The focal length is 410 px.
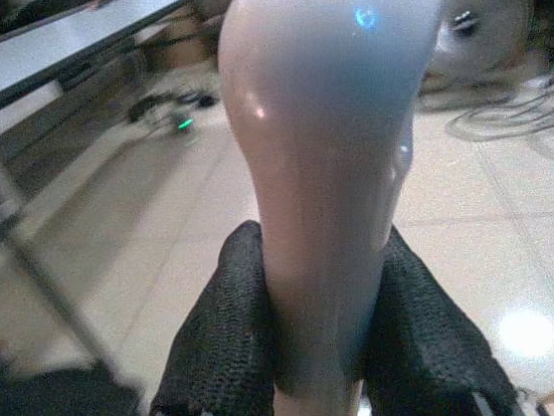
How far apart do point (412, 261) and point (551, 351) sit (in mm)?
899

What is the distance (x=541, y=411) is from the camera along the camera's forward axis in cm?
68.5

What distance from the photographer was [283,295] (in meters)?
0.065

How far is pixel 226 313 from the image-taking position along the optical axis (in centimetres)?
6.2

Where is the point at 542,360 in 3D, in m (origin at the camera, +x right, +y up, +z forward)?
(0.502, -0.289, 0.762)

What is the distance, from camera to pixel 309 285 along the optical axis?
6.2 cm

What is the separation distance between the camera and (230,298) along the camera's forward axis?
65 mm

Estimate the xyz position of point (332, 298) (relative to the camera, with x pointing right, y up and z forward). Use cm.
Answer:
(0.9, -1.4, 6.3)

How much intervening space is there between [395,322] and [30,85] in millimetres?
828

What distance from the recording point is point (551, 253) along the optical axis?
0.949 meters

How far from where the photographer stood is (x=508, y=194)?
3.723 ft

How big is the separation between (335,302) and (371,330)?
1.4 centimetres

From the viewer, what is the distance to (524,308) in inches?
33.70

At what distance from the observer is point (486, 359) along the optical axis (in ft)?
0.205

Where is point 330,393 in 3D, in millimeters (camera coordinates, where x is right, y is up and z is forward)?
(10, -35, 77)
